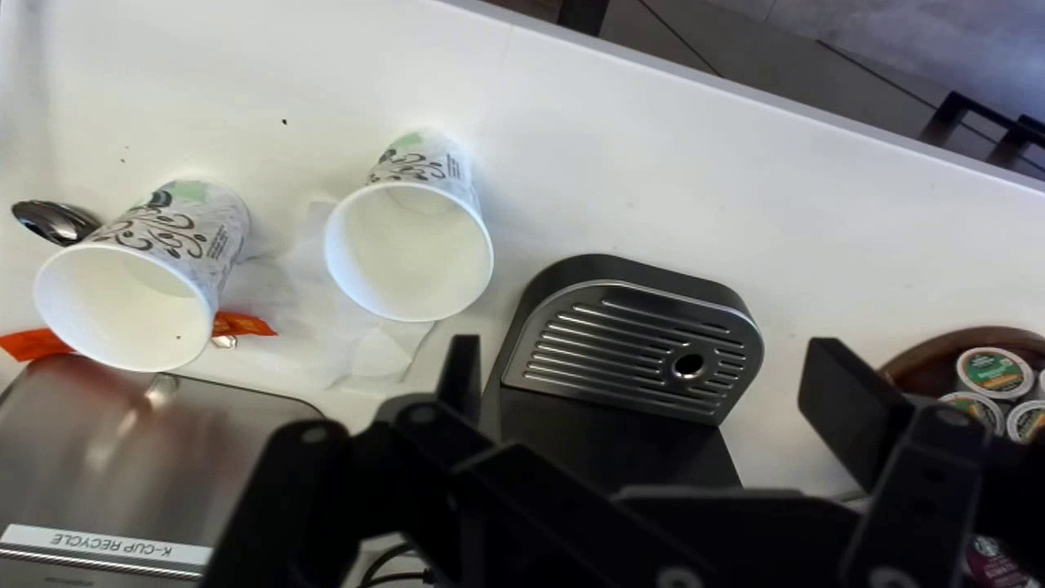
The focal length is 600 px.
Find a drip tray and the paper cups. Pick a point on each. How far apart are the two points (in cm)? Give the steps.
Drip tray: pixel (629, 343), depth ≈ 46.4 cm
Paper cups: pixel (412, 237), depth ≈ 38.3 cm
Offset across the image ≈ 17.0 cm
Depth offset = 46.4 − 38.3 = 8.1 cm
Total distance = √(offset across the image² + depth offset²) = √(17.0² + 8.1²) = 18.8 cm
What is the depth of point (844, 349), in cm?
14.6
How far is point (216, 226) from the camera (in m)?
0.38
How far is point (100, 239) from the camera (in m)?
0.31
